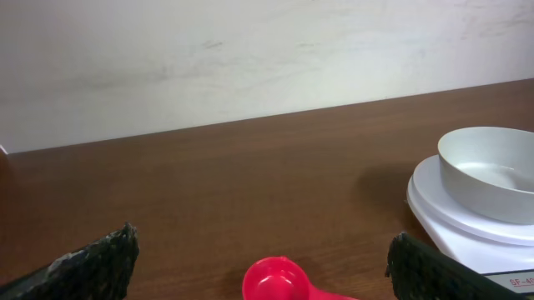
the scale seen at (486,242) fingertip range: 267mm
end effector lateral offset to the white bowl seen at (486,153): 257mm right
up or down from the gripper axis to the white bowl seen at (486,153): down
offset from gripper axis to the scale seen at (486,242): 208mm right / 118mm down
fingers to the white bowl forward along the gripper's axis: 210mm
